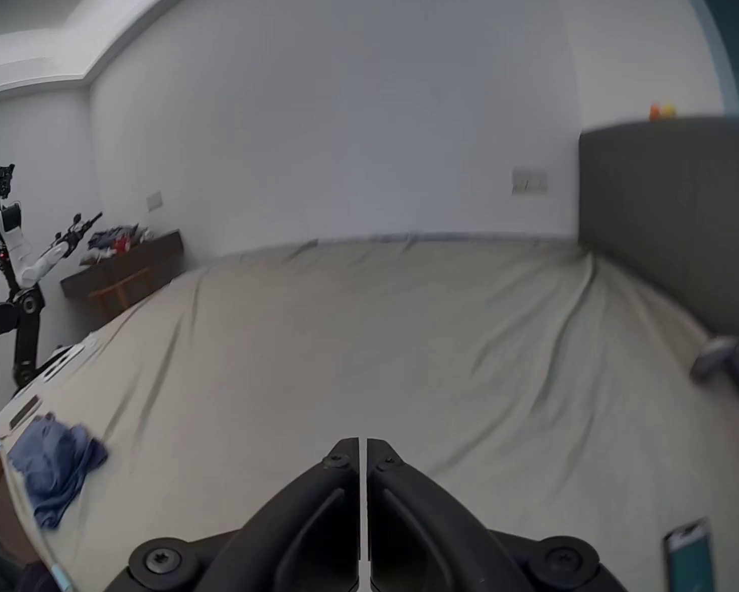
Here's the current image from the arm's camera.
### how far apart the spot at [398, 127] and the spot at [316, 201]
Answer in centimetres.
51.4 centimetres

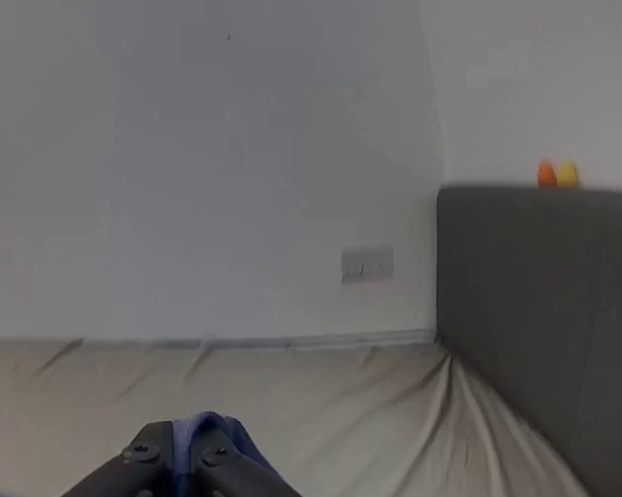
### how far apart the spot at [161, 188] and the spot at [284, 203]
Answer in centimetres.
39.7 centimetres

